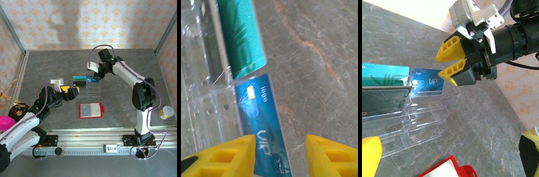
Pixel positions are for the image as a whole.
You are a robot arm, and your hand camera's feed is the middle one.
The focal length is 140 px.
Query: From the wrist camera, does the bright blue credit card at 260,127 show up left or right of the gripper?
Result: left
Query: Compute the left/right, up/down and forward/back components of the move to the teal card at 240,40, in the hand frame.
Result: left: 3.6 centimeters; up: 5.4 centimeters; forward: 6.3 centimeters
Query: After a 4 centimeters push forward along its pointing axis, is the end effector still shy of the bright blue credit card at 260,127? (yes/no)
Result: no
